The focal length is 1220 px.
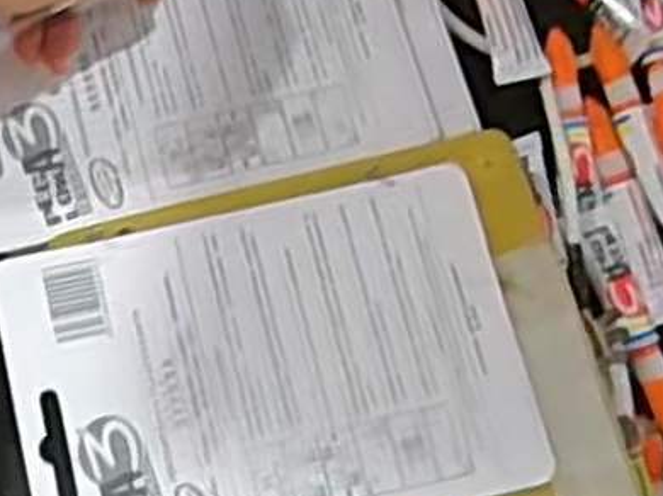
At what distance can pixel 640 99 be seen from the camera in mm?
473

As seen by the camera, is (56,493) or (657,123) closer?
(56,493)

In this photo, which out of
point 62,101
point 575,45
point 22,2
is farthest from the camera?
point 575,45

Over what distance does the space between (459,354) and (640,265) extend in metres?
0.09

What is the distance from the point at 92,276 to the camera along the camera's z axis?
1.317 feet

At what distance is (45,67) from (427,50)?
0.14 meters

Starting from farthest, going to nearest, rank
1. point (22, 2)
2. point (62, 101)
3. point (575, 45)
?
point (575, 45) → point (62, 101) → point (22, 2)

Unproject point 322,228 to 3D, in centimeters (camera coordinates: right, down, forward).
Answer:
(-0.4, -0.7, 41.7)

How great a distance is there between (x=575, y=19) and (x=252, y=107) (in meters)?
0.13

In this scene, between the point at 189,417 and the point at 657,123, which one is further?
the point at 657,123

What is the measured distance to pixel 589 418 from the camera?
415 mm

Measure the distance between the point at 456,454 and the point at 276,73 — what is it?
0.15m

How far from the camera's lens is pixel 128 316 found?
0.40m

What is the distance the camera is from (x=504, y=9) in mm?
476

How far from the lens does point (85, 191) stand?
42.1 cm

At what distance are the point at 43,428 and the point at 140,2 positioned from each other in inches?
6.12

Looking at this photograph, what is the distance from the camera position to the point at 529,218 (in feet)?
1.41

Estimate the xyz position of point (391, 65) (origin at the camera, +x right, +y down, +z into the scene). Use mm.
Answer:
(21, -66, 446)

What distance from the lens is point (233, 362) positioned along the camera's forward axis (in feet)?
1.32

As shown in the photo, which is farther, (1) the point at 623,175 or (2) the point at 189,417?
(1) the point at 623,175

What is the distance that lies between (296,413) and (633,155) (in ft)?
0.54

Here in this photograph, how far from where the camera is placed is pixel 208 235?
41.1 cm

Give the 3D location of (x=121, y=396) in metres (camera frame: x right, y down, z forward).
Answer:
(-0.068, 0.049, 0.394)
